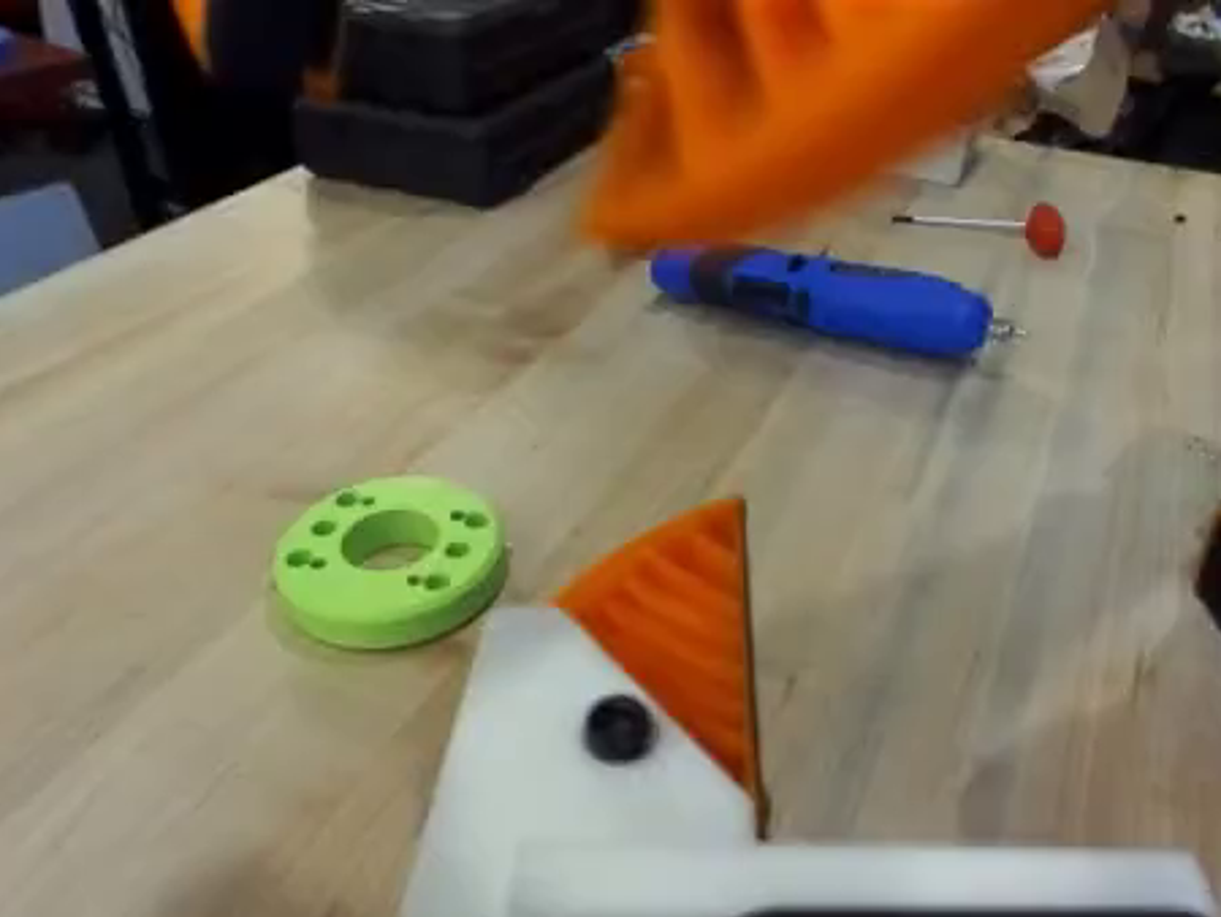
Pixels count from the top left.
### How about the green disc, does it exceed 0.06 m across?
Yes.

